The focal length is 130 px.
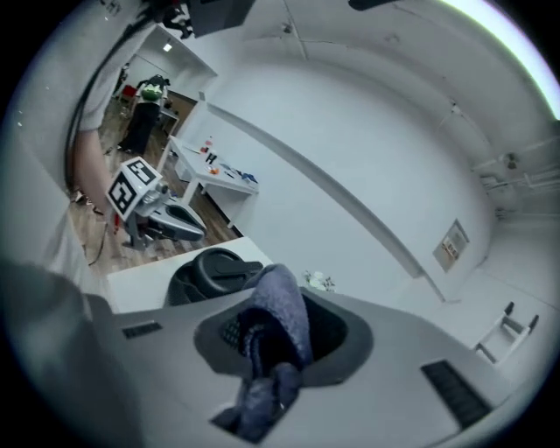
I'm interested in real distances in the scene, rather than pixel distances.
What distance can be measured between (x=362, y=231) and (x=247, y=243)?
4.455 ft

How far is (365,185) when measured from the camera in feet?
4.209

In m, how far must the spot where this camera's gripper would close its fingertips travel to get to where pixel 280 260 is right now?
1.768

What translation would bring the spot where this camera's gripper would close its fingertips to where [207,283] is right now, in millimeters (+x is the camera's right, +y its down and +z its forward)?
(-91, 24, 41)

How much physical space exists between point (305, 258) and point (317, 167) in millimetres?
1145

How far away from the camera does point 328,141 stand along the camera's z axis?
54.63 inches

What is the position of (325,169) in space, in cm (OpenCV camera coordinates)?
(48.0, -61.9, 142.2)

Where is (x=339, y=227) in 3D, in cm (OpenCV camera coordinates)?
(67.1, 5.8, 152.2)

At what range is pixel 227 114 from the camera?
2046 mm

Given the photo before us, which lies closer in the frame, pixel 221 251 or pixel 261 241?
pixel 221 251

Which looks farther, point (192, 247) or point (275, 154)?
point (275, 154)

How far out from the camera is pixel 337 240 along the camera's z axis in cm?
153.9

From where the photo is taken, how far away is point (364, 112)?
1.196 meters

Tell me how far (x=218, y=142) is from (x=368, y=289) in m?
3.411

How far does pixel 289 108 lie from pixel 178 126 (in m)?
3.885

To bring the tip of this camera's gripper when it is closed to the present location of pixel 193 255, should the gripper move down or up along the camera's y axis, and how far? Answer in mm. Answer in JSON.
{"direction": "down", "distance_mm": 54}

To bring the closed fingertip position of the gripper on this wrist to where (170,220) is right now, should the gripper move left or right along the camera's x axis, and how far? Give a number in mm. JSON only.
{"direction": "left", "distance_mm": 184}

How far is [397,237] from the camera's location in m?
1.186

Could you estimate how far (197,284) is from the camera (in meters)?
0.149

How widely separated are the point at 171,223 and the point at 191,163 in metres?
1.161

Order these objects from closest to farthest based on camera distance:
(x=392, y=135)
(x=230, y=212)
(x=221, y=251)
(x=221, y=251) → (x=392, y=135) → (x=230, y=212)

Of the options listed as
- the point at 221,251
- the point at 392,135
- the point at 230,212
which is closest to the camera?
the point at 221,251

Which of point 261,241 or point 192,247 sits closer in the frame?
point 192,247

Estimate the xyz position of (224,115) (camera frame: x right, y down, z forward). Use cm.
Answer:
(-119.7, -216.8, 208.1)

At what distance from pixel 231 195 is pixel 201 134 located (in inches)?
71.47

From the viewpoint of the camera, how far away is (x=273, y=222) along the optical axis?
1.815 m

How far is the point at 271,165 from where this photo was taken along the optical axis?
1779mm
